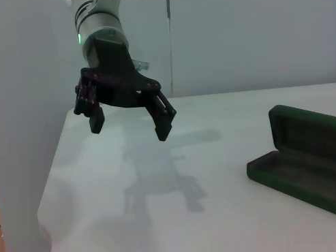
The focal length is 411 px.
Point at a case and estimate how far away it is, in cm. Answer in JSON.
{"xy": [310, 157], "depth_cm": 52.3}
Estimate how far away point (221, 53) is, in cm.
81.7
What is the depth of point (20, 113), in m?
0.785
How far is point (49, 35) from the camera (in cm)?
74.9
